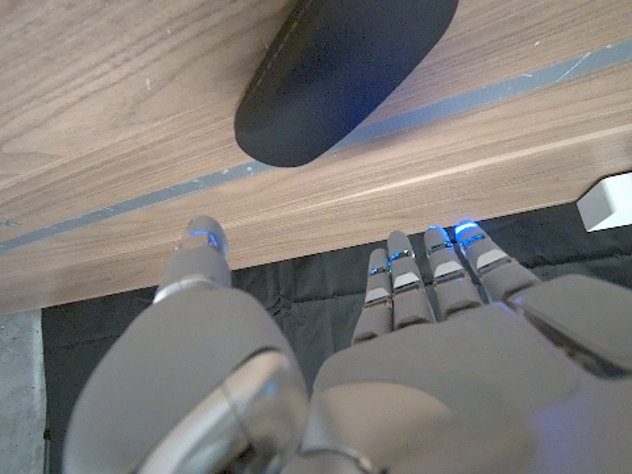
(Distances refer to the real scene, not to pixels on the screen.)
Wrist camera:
<question>Based on this photo, what's the distance between pixel x=162, y=166 and pixel x=87, y=323?</question>
<answer>75.6cm.</answer>
<question>Tell me how far into the scene pixel x=445, y=174 sits, measured from the camera.</question>
<answer>31.4cm.</answer>
<question>Compare pixel x=217, y=71 with pixel x=389, y=225: which one is closer to the camera?</question>
<answer>Pixel x=217, y=71.</answer>
<question>Where along the depth axis is pixel x=162, y=166, counting from the camera?</question>
<answer>27.6cm.</answer>
<question>What depth would a depth sensor at the camera report for pixel x=581, y=273?</question>
<answer>45.1cm.</answer>
<question>Give an estimate of the distance between pixel x=445, y=174 and pixel x=581, y=273.</question>
<answer>34.5cm.</answer>
<question>Is pixel x=265, y=74 farther from the camera than pixel x=87, y=323, or is it the other way around?</question>
<answer>Pixel x=87, y=323.</answer>
